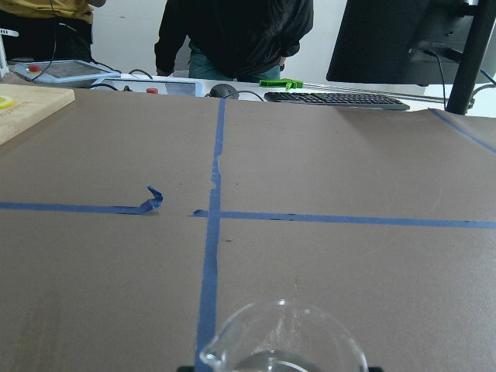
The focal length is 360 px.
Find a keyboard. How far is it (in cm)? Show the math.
Position in the image: (350, 100)
Endpoints: (265, 94), (403, 103)
Apparent span = √((403 - 265)² + (103 - 94)²) = 138 px
Actual span ≈ 45.5 cm
Distance from the camera = focal length · actual span / apparent span = 360 · 45.5 / 138 = 118.7 cm
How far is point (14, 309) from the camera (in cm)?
19.7
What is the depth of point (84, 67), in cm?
115.1
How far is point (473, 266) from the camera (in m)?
0.269
